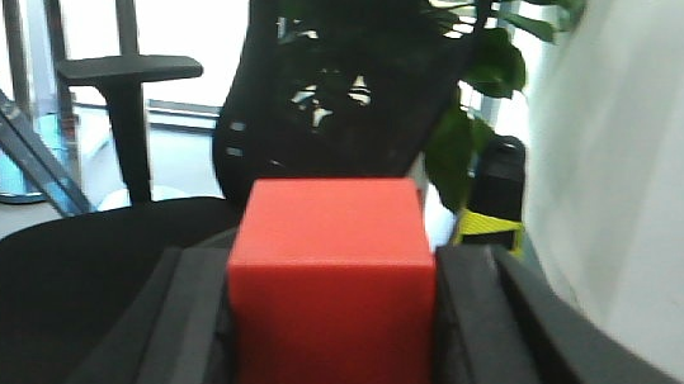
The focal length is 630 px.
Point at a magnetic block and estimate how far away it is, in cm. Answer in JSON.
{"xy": [331, 298], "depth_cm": 9.4}
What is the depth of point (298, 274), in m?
0.092
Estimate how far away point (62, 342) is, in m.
0.773
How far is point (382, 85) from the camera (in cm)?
101.7
